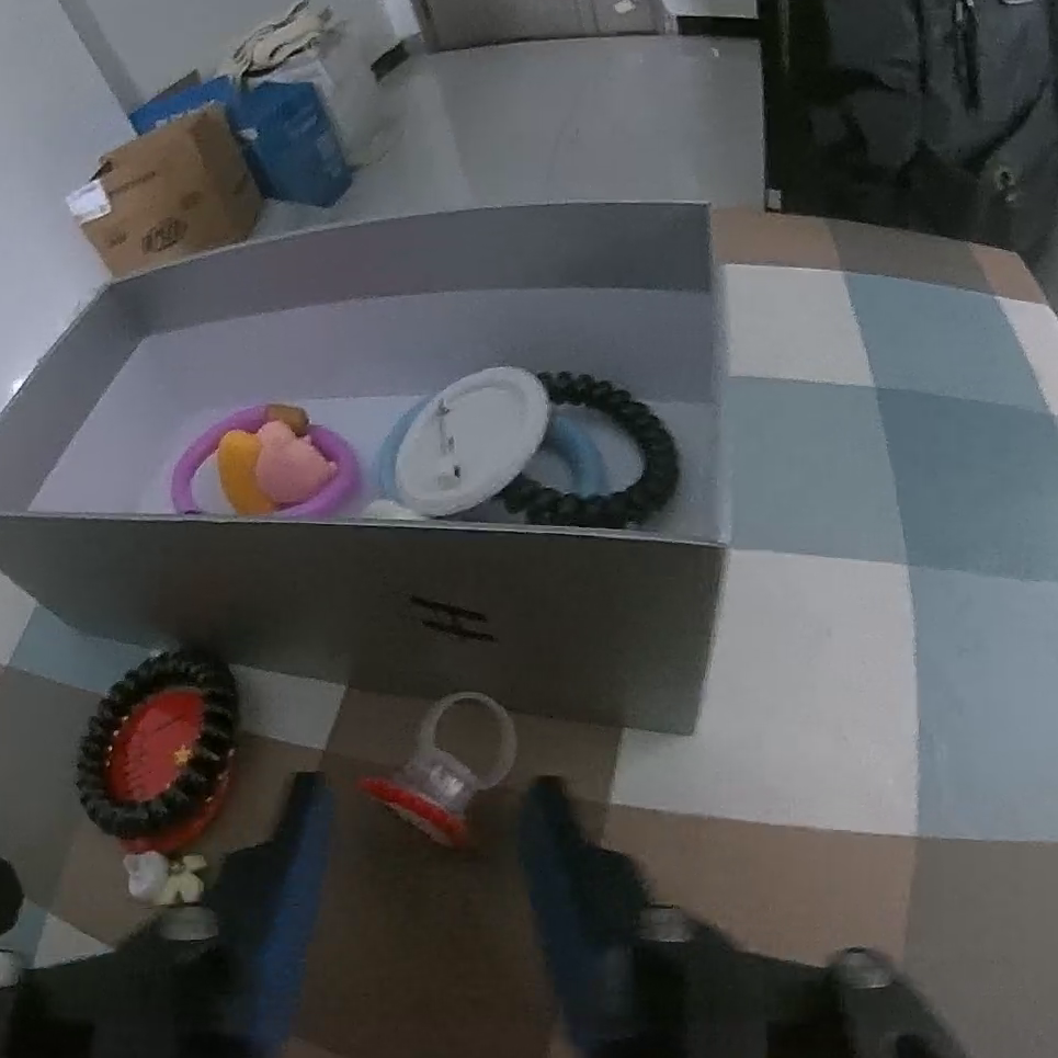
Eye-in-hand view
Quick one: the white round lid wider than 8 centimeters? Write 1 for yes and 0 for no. 0
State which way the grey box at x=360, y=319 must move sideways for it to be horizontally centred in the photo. right
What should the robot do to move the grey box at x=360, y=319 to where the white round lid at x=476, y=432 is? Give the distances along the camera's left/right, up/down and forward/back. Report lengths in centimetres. right by 3.0 centimeters, down by 4.1 centimeters and back by 2.4 centimeters
